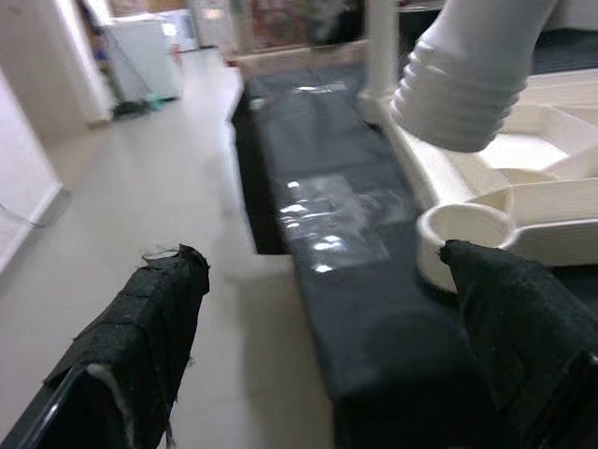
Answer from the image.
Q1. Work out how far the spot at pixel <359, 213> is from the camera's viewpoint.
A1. 33 centimetres or so.

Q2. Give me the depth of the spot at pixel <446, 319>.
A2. 22 centimetres.

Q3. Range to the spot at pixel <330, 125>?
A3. I'd say 51 centimetres.

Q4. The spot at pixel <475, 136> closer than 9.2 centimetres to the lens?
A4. no

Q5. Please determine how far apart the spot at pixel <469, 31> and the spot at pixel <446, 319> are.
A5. 15 centimetres or so.

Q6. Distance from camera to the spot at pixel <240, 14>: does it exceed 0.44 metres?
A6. yes

